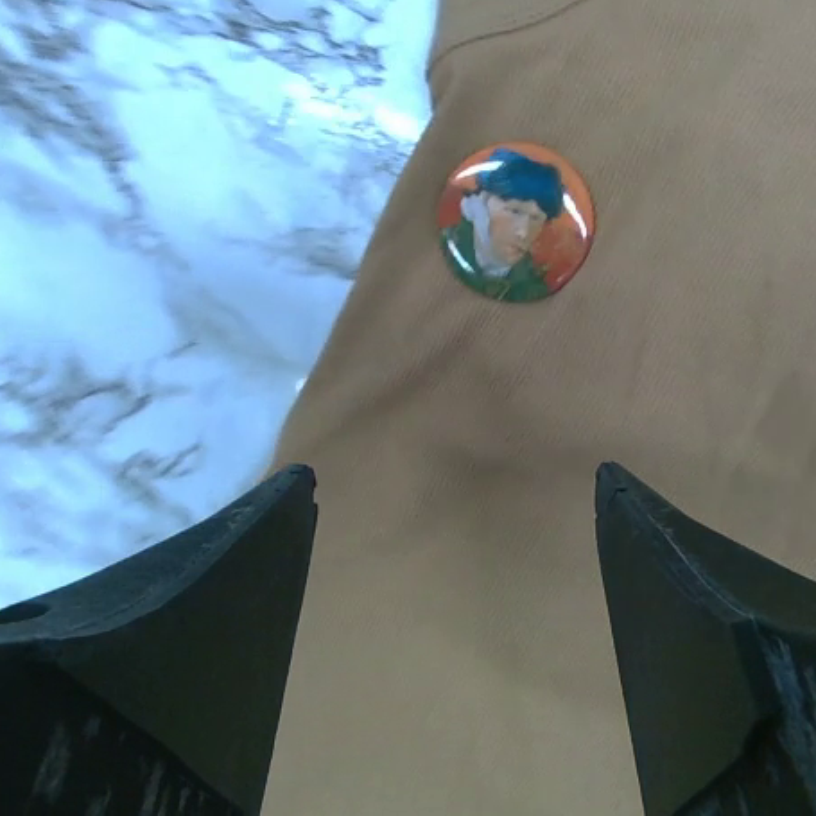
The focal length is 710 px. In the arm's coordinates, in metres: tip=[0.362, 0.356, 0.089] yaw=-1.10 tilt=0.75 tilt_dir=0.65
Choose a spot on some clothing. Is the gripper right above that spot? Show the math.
Clothing: at (795, 332)
Where the gripper would land: (495, 427)
Offset right in the image ~ 0.084 m
Offset up in the image ~ 0.028 m
Image right, in the arm's axes = (cos(yaw), sin(yaw)) = (cos(-1.10), sin(-1.10)) = (0.454, -0.891)
Image up, in the arm's axes = (-sin(yaw), cos(yaw)) = (0.891, 0.454)
Move = offset right * image right + offset up * image up = 0.084 * (0.454, -0.891) + 0.028 * (0.891, 0.454) = (0.063, -0.062) m
Target = tip + move = (0.362, 0.356) + (0.063, -0.062) = (0.425, 0.294) m
Length of the move = sqrt(0.063**2 + (-0.062)**2) = 0.088 m
Lined up (within 0.02 m)? 0.088 >= 0.02, so no
